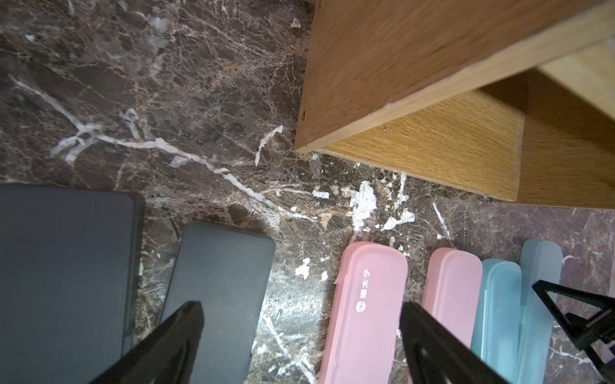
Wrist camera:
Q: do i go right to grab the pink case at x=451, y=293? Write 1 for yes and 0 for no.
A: 1
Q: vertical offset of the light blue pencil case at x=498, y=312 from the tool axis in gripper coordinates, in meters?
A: Down: 0.172 meters.
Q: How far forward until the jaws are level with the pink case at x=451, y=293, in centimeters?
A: 11.2 centimeters.
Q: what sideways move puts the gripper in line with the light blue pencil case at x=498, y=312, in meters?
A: Right: 0.259 meters.
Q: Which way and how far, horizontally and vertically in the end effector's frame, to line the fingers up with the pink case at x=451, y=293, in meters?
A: Right: 0.177 meters, then down: 0.127 meters.
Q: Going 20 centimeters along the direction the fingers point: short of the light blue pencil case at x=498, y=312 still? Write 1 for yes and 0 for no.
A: 0
